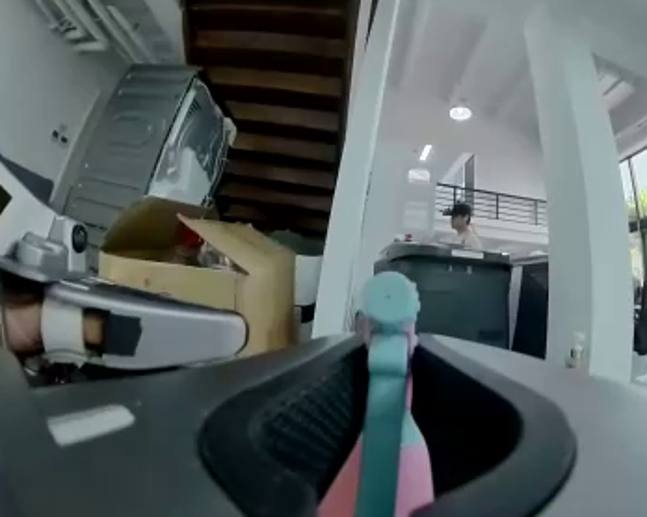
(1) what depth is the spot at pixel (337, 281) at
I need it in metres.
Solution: 0.942 metres, roughly.
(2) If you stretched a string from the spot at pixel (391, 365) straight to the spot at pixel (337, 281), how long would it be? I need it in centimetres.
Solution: Estimated: 84.6 centimetres.
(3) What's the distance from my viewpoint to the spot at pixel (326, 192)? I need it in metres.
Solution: Its depth is about 2.425 metres.
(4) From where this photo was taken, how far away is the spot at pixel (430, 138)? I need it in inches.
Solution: Around 214.3 inches.
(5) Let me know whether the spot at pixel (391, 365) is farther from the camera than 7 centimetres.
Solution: yes
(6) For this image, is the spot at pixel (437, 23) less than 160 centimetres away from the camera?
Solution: no
